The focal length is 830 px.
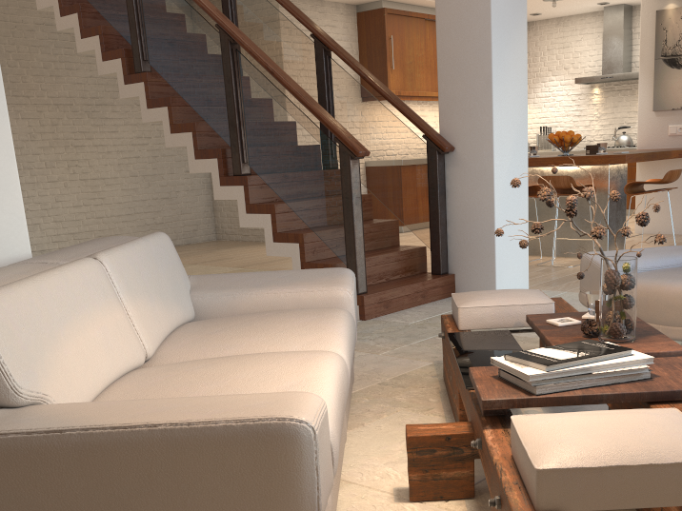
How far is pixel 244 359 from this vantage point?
260cm

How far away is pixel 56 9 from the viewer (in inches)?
281

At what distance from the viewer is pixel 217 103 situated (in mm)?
6054

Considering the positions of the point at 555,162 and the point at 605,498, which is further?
the point at 555,162

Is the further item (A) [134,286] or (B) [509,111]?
(B) [509,111]

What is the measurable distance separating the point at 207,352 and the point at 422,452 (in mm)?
886

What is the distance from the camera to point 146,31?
6.48m

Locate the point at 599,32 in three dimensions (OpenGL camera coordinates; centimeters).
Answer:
(372, 316, -1229)

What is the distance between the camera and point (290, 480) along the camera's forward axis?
168cm

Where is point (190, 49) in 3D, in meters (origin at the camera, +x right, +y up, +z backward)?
(-1.04, 1.41, -6.17)

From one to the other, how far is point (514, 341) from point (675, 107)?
6.75 meters

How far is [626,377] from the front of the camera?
2.23 metres

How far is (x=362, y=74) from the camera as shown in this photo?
624 centimetres

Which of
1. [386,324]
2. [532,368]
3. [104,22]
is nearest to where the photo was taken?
[532,368]

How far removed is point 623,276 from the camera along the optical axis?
8.63 ft

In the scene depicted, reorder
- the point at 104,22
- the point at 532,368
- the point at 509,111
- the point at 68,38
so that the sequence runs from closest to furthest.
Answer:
the point at 532,368, the point at 509,111, the point at 104,22, the point at 68,38

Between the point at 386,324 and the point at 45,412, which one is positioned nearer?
the point at 45,412

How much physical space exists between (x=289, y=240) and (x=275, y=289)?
6.78 feet

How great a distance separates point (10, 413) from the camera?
1918 mm

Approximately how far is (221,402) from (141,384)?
0.61 meters

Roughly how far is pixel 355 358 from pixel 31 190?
637 centimetres

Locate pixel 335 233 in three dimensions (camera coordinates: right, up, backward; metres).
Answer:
(-0.03, 0.13, -5.45)

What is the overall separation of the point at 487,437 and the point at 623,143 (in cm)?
1038
